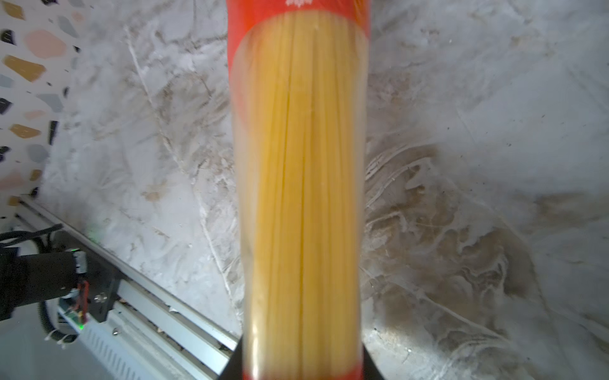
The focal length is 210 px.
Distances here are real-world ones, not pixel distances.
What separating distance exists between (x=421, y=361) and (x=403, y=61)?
0.234 m

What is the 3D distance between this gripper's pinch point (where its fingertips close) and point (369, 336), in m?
0.122

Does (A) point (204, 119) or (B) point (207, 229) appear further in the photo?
(A) point (204, 119)

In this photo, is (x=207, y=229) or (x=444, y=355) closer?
(x=444, y=355)

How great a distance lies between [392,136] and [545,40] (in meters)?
0.122

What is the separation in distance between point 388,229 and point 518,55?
0.523 feet

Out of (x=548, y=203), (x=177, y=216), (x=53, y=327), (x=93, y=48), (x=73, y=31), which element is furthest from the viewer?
(x=73, y=31)

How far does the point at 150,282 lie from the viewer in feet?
0.950

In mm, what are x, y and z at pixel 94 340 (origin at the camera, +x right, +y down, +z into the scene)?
(-300, 209, 311)

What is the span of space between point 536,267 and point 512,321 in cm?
3.9

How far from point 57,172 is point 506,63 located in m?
0.708

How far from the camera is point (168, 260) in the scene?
0.282 m

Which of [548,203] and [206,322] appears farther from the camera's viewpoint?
[206,322]

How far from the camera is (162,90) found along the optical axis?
0.333m

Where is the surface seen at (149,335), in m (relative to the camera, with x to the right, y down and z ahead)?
(-0.195, 0.178, 0.276)

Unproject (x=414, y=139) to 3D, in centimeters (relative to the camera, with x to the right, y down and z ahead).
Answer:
(9.8, -3.9, 18.1)

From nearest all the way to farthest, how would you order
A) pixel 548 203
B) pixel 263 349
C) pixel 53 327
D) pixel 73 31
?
pixel 263 349
pixel 548 203
pixel 53 327
pixel 73 31

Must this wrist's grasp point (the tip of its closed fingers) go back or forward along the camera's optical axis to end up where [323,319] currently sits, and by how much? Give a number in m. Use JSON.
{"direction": "back", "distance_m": 0.036}

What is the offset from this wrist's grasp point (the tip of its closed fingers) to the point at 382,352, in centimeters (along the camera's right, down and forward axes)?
(6.8, 7.5, 8.0)

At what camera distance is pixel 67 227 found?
384 mm

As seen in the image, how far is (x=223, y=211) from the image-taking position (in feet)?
0.839

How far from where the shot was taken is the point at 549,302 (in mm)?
142

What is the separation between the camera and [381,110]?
19.4cm

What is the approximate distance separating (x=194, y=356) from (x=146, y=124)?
1.037 ft

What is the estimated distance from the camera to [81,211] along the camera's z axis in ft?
1.240

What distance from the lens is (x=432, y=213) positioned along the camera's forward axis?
171mm

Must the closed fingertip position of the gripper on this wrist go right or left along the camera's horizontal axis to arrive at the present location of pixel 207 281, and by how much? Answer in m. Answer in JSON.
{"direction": "left", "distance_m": 0.108}
